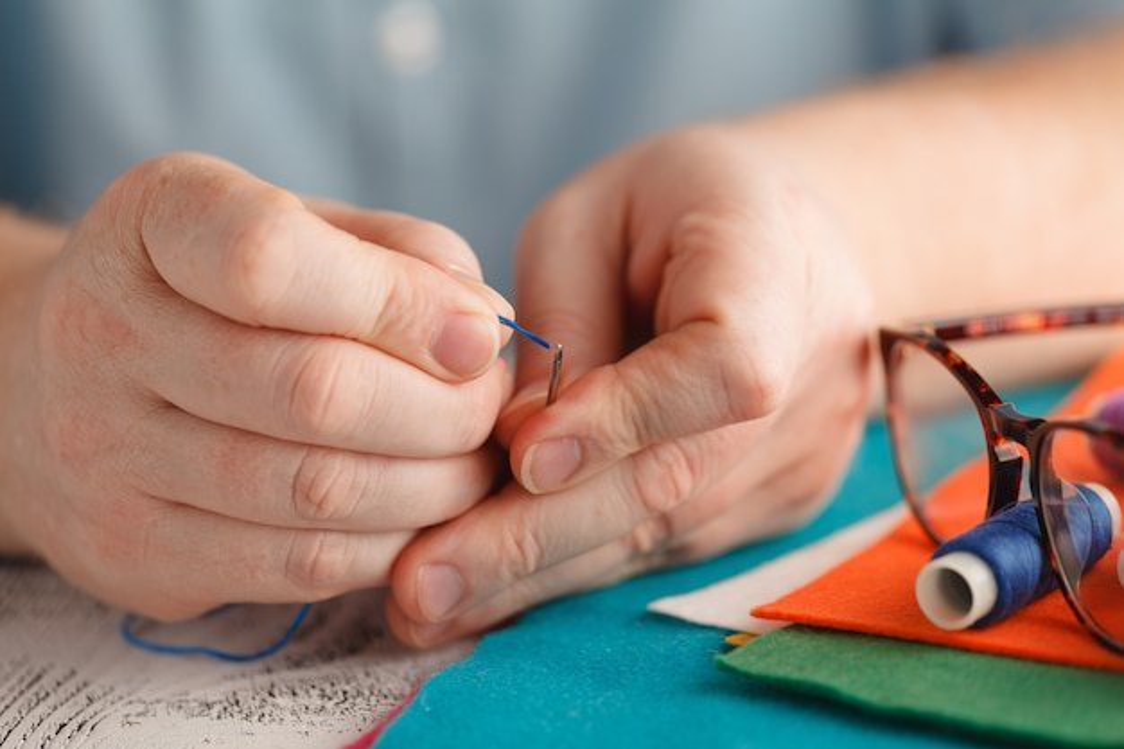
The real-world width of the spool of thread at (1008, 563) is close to 0.015 m.
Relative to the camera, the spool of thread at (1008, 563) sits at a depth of 0.304 m.
